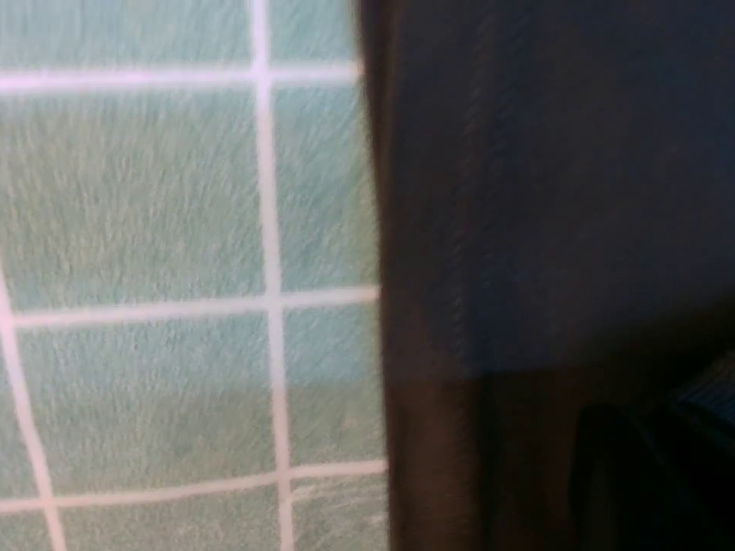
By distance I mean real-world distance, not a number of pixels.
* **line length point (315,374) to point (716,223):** 84 millimeters
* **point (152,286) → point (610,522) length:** 86 millimeters
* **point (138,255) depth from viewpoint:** 125 millimeters
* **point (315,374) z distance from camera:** 139 millimeters
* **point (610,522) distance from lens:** 96 millimeters
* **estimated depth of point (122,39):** 110 millimeters
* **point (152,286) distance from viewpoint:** 128 millimeters
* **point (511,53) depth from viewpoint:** 120 millimeters
